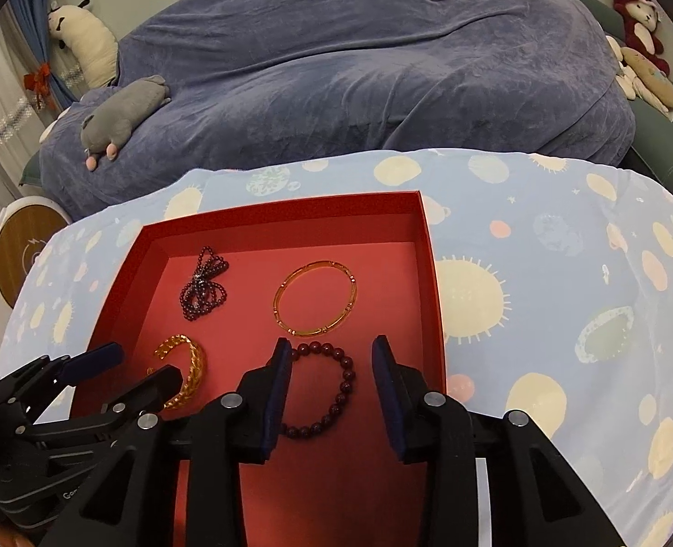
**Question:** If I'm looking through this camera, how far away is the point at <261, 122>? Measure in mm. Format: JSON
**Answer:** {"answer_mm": 634}

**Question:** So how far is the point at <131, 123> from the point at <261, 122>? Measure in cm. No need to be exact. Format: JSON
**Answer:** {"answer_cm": 57}

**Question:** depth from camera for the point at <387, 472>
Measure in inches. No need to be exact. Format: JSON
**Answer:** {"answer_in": 5}

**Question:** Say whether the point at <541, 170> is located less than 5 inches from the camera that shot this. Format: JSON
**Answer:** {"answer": false}

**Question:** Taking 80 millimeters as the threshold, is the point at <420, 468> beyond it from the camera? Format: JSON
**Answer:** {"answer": true}

